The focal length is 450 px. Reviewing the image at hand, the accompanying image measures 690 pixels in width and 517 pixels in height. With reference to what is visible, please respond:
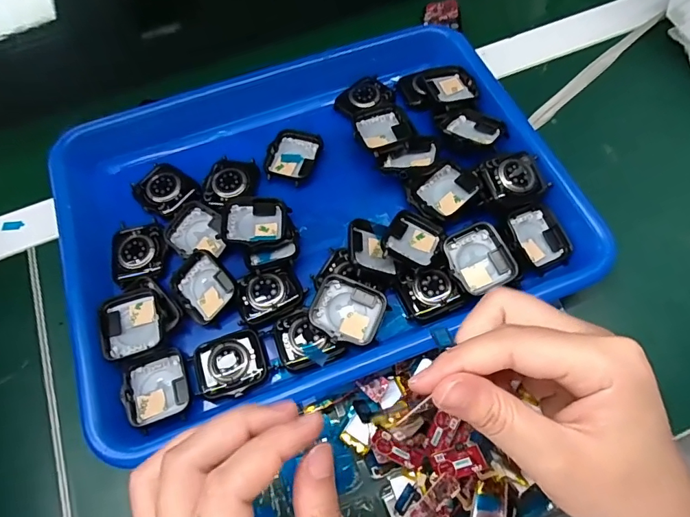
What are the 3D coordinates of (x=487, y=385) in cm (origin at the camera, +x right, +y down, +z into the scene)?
(5.6, 5.0, 17.8)

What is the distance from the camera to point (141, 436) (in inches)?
10.11

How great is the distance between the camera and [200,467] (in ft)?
0.530

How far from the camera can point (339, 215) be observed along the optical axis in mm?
324

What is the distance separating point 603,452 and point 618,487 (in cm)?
1.3

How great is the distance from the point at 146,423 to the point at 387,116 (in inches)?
10.30

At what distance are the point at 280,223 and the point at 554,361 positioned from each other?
0.642ft

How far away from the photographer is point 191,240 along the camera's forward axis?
0.316 meters

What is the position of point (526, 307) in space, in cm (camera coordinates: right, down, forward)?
(8.0, 2.1, 19.9)

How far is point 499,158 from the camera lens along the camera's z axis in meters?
0.304

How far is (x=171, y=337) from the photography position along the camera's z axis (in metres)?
0.281

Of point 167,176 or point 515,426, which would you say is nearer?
point 515,426

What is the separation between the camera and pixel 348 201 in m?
0.329

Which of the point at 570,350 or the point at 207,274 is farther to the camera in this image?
the point at 207,274

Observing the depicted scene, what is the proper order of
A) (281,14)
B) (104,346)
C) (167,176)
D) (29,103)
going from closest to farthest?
(104,346), (167,176), (281,14), (29,103)

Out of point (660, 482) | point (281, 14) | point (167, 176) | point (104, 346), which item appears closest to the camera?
point (660, 482)

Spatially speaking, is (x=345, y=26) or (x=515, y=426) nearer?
(x=515, y=426)

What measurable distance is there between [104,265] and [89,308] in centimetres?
3.6

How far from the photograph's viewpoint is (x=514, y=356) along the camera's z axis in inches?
6.87

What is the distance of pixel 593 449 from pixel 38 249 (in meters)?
0.383

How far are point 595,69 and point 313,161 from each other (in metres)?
0.263

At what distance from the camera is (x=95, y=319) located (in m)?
0.281

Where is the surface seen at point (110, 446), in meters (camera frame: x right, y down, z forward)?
(-0.126, 0.101, 0.243)
